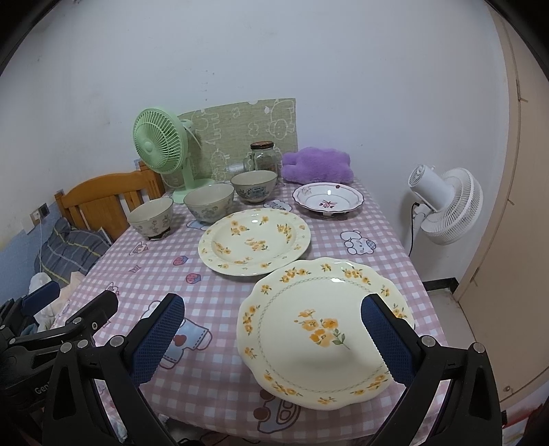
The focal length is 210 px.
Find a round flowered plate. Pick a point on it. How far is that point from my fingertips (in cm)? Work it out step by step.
Where the fingertips would meet: at (274, 293), depth ≈ 12.9 cm
Round flowered plate: at (254, 240), depth ≈ 41.8 cm
Forward = object depth - fingertip depth = 41.8 - 12.9 = 28.9 cm
Right of the fingertips ≈ -3.7 cm
Down from the fingertips ≈ -2.6 cm
Total distance = sqrt(forward^2 + right^2 + down^2) = sqrt(28.9^2 + (-3.7)^2 + (-2.6)^2) = 29.3 cm
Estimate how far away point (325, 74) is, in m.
0.53
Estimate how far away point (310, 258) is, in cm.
36.7
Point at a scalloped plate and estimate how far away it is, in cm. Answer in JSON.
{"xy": [325, 328], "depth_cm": 24.4}
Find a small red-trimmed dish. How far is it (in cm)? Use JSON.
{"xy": [327, 200], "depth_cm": 54.2}
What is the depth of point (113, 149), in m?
0.69
